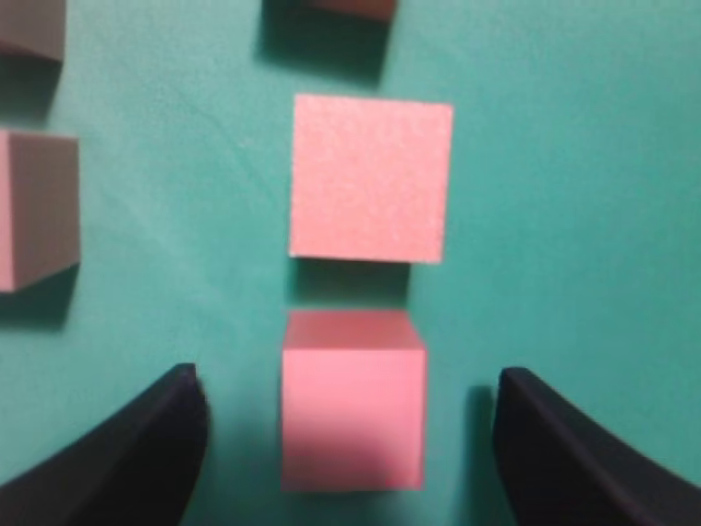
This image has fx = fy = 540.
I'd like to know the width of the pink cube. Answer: 29 millimetres
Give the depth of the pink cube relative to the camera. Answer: 108 millimetres
